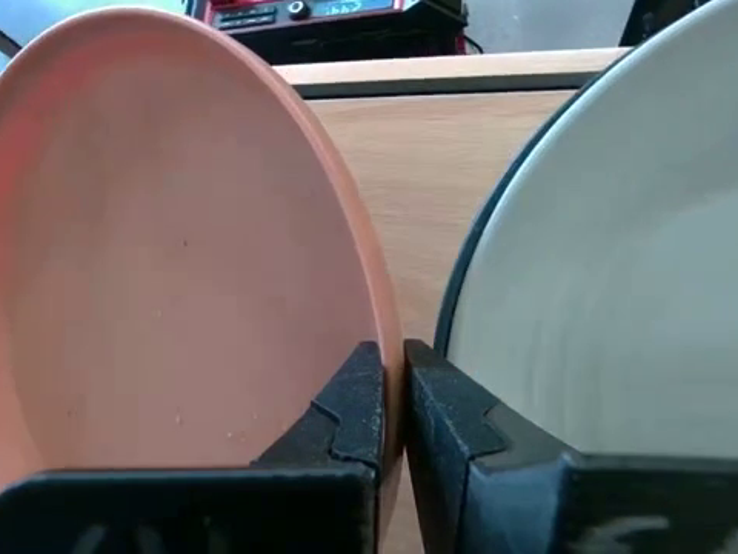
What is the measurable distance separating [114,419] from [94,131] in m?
0.095

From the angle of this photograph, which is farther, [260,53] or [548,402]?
[260,53]

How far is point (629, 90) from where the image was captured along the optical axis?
10.8 centimetres

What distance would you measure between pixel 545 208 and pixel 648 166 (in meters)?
0.024

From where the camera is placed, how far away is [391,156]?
18.7 cm

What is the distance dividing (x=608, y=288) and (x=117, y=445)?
157mm

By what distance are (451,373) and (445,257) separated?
0.090m

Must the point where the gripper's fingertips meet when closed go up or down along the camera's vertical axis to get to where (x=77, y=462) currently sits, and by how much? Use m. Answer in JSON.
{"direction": "down", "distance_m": 0.047}

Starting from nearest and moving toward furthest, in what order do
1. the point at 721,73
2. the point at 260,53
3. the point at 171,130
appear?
the point at 721,73 < the point at 171,130 < the point at 260,53

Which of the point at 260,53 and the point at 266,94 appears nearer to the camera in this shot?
the point at 266,94

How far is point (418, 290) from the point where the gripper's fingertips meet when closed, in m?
0.067

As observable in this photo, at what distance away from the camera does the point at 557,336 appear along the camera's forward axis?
124mm

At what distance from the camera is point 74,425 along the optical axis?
0.171m

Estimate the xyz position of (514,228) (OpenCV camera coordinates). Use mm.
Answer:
(33, -11, 116)

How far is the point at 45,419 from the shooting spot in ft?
0.582

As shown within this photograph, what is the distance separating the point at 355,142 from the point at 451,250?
0.057 m

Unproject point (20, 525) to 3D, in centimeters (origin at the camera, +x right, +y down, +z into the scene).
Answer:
(-2.5, 1.8, 3.4)

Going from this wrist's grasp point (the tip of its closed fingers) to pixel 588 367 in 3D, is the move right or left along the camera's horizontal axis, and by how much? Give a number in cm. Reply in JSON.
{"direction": "right", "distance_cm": 4.8}

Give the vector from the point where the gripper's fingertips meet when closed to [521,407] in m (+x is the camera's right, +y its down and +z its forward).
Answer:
(0.031, 0.012, 0.010)

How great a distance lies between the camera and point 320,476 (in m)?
0.035

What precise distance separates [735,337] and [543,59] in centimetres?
13.3

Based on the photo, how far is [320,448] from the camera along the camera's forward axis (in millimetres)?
61

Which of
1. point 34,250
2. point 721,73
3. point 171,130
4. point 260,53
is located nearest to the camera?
point 721,73

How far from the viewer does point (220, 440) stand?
0.143 metres

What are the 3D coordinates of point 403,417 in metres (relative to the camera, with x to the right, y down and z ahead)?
(0.006, 0.026, 0.093)

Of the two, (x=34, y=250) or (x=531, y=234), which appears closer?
(x=531, y=234)

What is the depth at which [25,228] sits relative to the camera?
0.575 ft
